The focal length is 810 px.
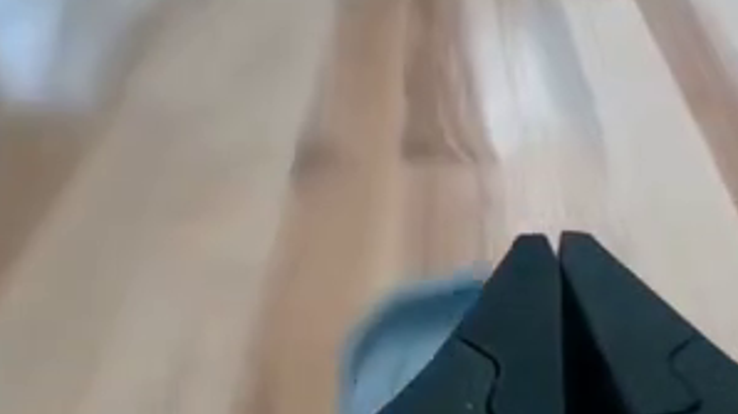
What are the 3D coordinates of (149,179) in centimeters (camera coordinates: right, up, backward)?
(-8.8, 1.2, -33.7)

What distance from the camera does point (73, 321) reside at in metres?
0.276

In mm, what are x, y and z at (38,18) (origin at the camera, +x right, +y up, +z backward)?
(-186, 108, -467)

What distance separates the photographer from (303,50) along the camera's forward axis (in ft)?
1.388

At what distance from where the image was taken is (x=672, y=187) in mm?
316

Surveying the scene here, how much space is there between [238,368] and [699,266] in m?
0.162

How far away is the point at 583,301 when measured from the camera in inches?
3.15

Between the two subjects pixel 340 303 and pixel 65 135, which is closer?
pixel 340 303

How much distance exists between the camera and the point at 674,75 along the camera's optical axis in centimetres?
38.7

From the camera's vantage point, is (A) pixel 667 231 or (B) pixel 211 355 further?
(A) pixel 667 231

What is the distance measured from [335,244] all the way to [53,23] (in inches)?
10.16

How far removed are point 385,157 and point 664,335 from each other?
0.896ft

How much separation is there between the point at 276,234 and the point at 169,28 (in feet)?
0.644

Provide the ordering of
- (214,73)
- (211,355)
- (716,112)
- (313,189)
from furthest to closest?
(214,73), (716,112), (313,189), (211,355)

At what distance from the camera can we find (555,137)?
0.349 meters

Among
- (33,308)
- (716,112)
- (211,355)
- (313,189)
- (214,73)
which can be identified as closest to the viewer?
(211,355)

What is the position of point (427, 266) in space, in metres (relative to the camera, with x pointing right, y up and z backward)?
(0.022, -0.021, -0.287)

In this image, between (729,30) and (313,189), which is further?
(729,30)

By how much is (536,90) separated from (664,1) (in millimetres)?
143

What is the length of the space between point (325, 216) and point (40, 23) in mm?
247

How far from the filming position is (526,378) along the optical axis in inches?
2.62

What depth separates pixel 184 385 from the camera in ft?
0.825

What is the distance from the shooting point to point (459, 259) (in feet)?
0.949
